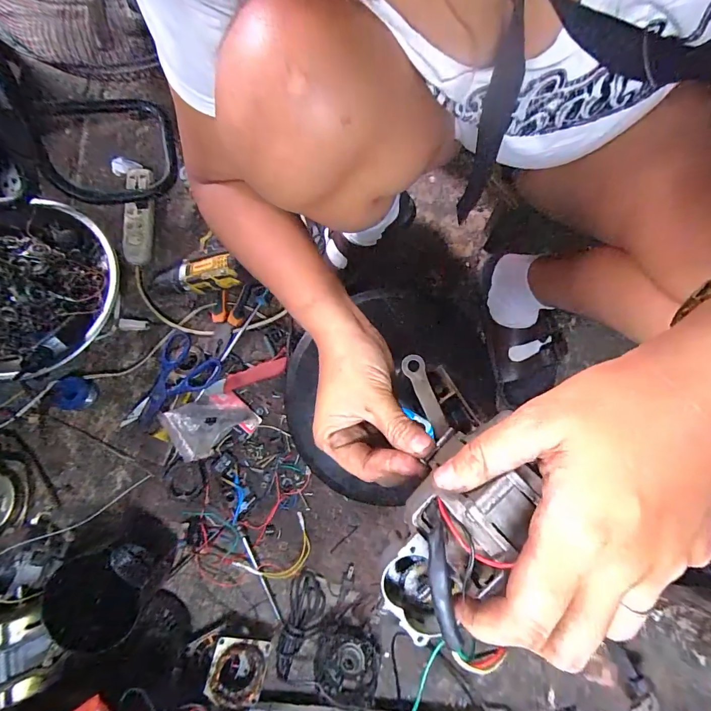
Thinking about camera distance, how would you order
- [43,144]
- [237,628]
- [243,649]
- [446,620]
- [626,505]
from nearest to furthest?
[626,505] → [446,620] → [243,649] → [237,628] → [43,144]

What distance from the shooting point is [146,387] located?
654mm

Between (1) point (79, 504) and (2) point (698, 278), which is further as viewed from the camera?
(1) point (79, 504)

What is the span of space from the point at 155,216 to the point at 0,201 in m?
0.216

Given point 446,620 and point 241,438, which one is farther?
point 241,438

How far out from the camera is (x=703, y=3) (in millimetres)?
185

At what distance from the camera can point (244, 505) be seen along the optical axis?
60.0cm

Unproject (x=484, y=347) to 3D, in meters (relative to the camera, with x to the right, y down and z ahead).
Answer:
(0.219, -0.013, 0.653)

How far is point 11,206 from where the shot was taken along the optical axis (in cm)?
60.0

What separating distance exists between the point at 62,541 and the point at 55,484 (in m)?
0.094

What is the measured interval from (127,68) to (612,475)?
3.225 feet

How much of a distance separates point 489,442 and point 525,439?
16 mm

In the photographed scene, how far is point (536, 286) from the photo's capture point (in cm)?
50.0

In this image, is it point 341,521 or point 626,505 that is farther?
point 341,521

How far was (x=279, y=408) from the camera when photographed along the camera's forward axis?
0.636 meters

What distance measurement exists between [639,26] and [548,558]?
0.262 meters

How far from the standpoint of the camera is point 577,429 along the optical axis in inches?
6.11

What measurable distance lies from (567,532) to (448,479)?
5.2 centimetres

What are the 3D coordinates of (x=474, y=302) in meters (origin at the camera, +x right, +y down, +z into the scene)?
(0.210, -0.094, 0.675)

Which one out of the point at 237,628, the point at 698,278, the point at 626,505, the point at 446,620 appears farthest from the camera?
the point at 237,628

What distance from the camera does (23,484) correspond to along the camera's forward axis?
56.5cm

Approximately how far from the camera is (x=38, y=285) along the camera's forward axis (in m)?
0.588

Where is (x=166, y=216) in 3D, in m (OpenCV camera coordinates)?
(-0.340, -0.250, 0.689)
